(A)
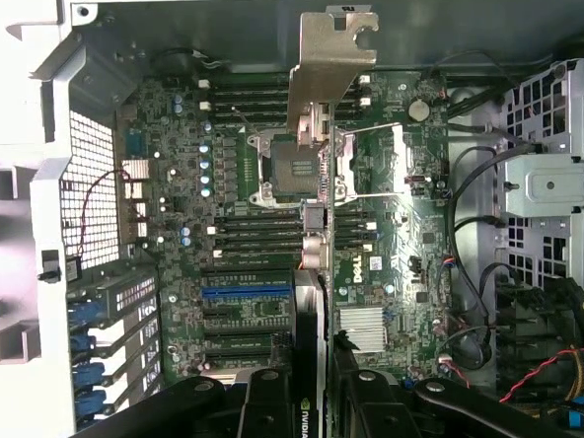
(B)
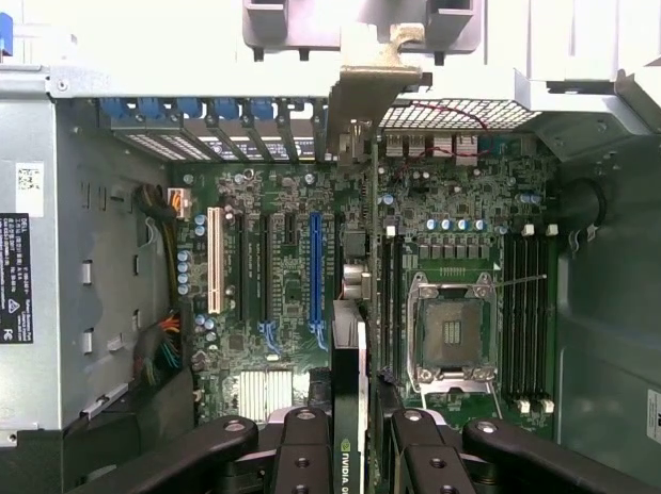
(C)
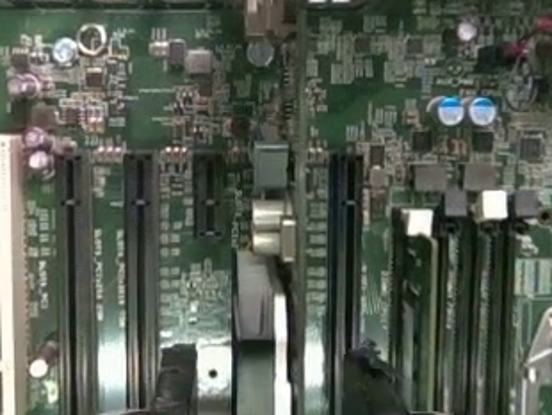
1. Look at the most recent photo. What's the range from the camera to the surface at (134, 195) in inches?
8.3 inches.
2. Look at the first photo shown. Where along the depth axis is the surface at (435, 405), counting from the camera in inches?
3.6 inches.
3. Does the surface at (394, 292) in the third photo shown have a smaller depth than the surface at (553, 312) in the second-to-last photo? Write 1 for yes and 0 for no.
1
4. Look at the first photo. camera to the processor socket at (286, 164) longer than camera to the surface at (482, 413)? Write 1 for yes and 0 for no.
1
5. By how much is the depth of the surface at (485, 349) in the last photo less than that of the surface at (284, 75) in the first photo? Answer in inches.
5.7 inches.
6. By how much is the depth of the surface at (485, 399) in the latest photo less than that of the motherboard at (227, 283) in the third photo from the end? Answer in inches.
5.8 inches.
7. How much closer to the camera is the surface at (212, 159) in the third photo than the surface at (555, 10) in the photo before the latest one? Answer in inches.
6.6 inches.
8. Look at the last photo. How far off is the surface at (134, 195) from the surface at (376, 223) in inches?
2.9 inches.
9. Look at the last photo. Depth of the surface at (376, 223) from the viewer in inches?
8.6 inches.
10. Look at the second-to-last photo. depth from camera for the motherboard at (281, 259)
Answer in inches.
13.9 inches.
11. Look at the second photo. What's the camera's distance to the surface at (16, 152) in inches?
8.0 inches.
